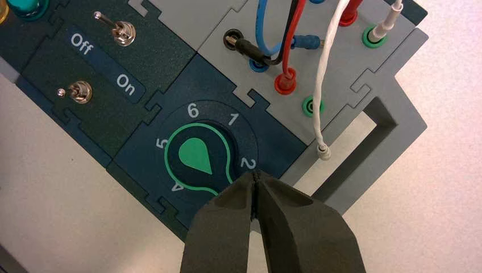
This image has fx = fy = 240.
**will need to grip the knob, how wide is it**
4.2 centimeters

